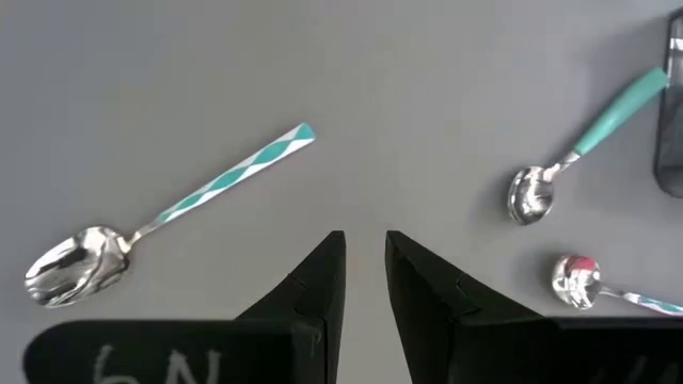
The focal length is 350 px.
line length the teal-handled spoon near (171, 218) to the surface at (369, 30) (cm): 20
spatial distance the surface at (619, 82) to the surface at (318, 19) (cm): 27
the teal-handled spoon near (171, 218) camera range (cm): 23
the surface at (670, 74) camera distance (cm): 30
